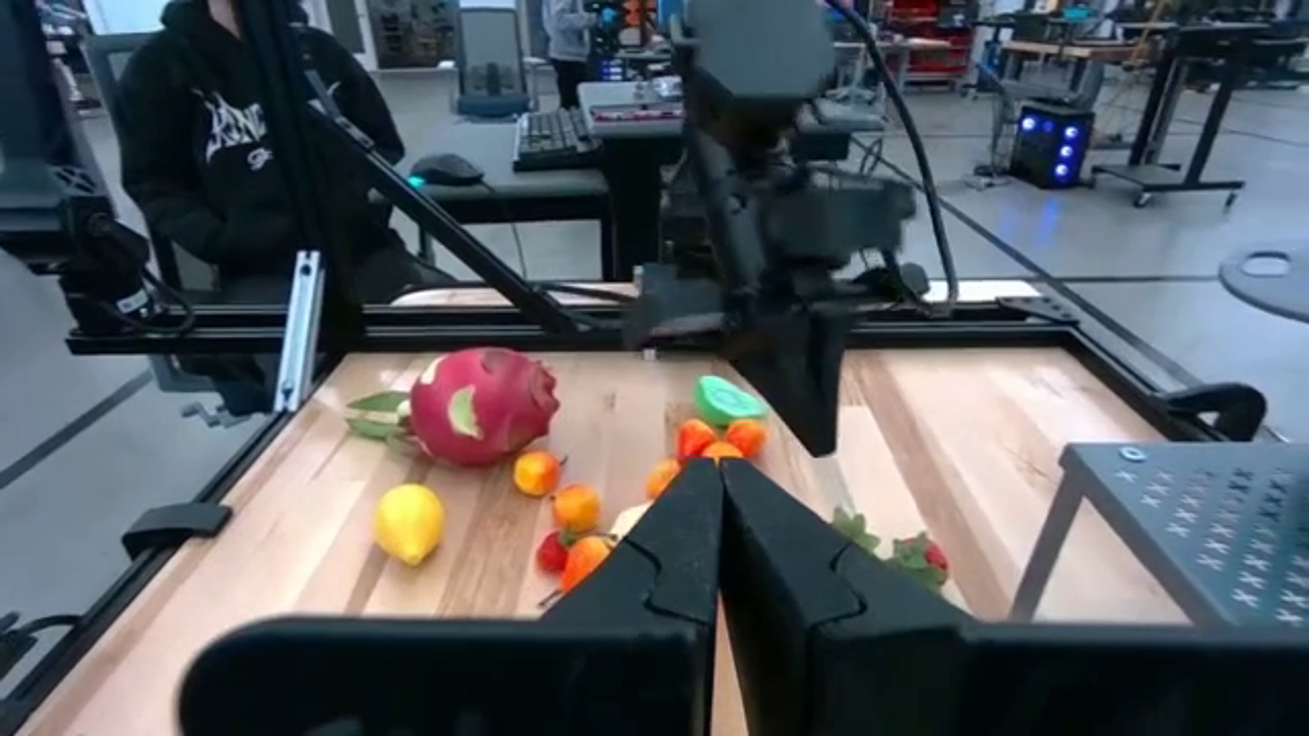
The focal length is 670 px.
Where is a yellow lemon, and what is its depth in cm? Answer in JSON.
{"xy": [405, 520], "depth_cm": 40.7}
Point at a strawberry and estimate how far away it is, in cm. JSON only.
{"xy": [553, 553], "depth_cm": 41.0}
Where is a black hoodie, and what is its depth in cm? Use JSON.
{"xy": [201, 176], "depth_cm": 111.2}
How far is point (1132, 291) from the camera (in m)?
3.000
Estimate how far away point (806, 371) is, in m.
0.350
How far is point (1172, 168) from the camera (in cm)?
418.7
